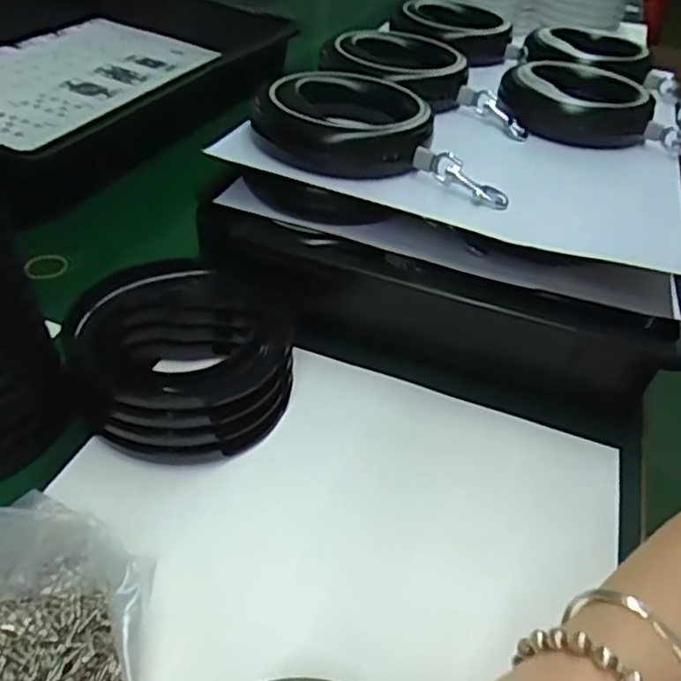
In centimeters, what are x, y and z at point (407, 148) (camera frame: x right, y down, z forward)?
(4.6, -13.1, 45.0)

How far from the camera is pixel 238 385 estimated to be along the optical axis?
38.0 cm

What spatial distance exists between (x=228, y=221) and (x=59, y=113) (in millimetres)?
416

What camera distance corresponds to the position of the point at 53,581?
303mm

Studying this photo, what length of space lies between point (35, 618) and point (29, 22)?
37.20 inches

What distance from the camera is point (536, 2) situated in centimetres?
109.4

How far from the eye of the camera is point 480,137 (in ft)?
1.876

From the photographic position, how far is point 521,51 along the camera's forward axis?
684 millimetres

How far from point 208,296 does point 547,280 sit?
0.749 ft

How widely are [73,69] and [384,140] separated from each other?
60.5 cm

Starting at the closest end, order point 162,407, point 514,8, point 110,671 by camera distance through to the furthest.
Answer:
point 110,671
point 162,407
point 514,8

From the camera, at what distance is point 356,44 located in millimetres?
588

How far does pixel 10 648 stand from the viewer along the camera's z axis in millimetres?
280

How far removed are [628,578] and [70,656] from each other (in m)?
0.246

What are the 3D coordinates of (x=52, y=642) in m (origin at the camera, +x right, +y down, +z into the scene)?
(-0.124, 0.130, 0.284)

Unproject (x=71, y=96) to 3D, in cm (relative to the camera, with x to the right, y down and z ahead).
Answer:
(-32.1, -29.1, 78.6)

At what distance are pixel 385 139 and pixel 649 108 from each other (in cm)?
25.7

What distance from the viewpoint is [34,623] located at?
0.946 feet

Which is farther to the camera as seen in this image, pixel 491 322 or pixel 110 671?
pixel 491 322

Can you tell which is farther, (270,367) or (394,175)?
(394,175)

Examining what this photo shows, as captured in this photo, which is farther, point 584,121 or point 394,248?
point 584,121

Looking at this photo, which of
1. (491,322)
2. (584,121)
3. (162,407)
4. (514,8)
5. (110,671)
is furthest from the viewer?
(514,8)

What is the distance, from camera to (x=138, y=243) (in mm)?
629
